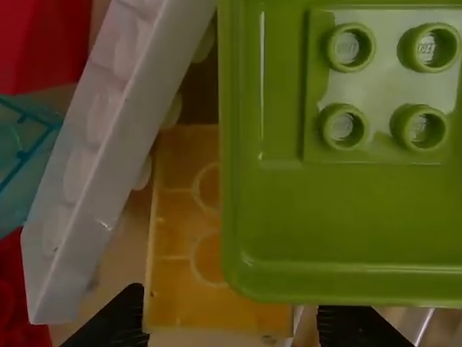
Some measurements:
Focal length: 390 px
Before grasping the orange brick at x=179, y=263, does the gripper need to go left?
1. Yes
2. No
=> 1
